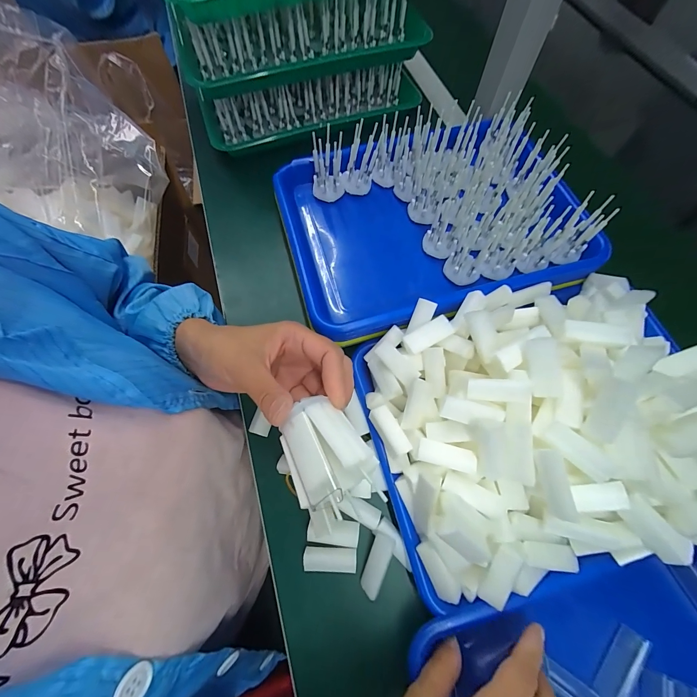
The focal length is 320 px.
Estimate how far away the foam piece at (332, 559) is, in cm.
27.6
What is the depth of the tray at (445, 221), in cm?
36.1
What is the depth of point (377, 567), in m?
0.267
